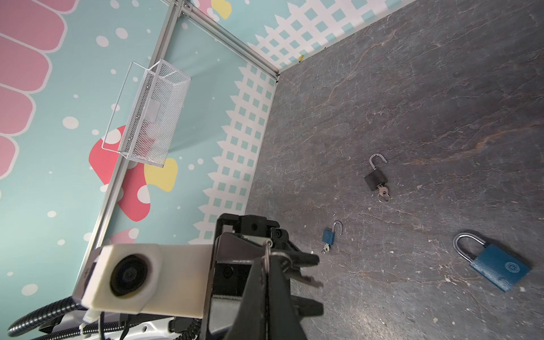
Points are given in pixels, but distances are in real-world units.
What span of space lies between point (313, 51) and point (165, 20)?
0.498 m

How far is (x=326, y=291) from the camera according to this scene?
0.396 metres

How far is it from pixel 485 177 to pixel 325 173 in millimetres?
265

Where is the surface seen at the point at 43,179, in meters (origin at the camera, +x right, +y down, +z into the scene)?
(-0.578, 0.040, 0.490)

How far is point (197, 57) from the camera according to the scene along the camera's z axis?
684 mm

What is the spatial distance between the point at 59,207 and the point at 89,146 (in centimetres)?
16.9

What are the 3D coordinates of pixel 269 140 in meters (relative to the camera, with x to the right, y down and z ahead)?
(0.009, -0.080, 0.721)

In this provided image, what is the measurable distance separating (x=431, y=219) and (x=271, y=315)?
0.345 m

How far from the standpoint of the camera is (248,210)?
2.347ft

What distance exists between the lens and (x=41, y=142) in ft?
1.594

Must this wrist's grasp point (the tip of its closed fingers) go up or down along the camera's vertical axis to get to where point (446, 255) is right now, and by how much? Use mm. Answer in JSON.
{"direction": "down", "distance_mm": 74}

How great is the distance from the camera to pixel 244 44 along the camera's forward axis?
757 millimetres

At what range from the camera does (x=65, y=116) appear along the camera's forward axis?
1.664 ft

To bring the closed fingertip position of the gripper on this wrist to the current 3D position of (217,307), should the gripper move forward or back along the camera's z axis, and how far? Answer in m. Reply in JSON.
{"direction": "forward", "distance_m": 0.039}

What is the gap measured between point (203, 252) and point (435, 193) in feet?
1.140

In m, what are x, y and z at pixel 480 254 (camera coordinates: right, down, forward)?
(0.267, 0.108, 0.239)

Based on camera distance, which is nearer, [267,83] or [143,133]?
[143,133]

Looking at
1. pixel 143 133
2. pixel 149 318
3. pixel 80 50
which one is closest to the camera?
pixel 149 318

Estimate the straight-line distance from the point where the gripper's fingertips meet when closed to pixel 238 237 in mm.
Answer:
55

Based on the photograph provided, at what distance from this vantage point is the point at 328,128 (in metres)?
0.506

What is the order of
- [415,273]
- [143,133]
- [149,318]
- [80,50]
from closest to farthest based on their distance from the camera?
[149,318], [415,273], [143,133], [80,50]

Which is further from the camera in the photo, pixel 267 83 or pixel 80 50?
pixel 267 83

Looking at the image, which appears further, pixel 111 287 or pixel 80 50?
pixel 80 50

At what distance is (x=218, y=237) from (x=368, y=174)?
0.336m

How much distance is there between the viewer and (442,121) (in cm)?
31.5

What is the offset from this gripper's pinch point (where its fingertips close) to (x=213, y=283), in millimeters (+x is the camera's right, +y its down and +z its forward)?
(-39, 34, 48)

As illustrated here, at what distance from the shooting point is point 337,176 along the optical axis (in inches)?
17.56
